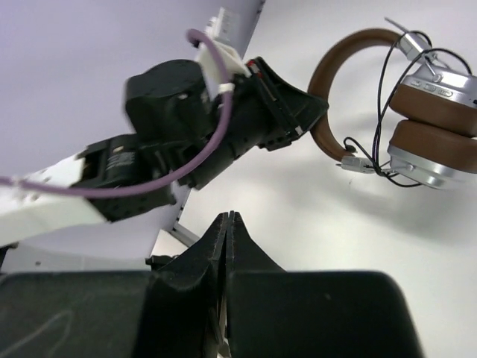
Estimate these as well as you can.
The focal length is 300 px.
Estimate how far the brown headband sits to the left or right of the gripper tips.
Right: 14.2 centimeters.

Could you work out how far sideways the hand needs to shift to line up with the headphones?
Right: 15.7 centimeters.

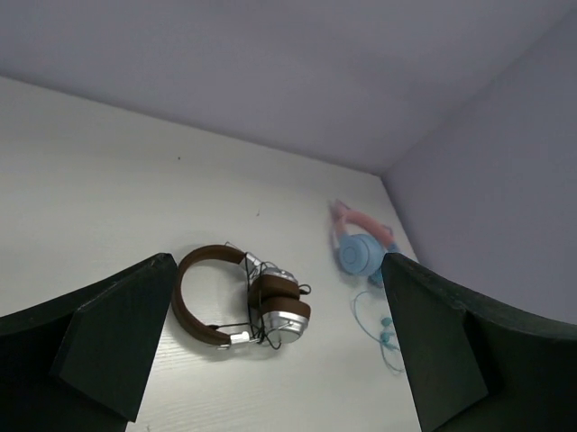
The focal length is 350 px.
Estimate how far the brown leather headband sits to the left or right of the gripper tips.
Left: 11.0 centimeters.

Could you work out how far sideways the hand needs to shift to line up with the headphones near column 273, row 294?
Left: 1.9 centimeters.

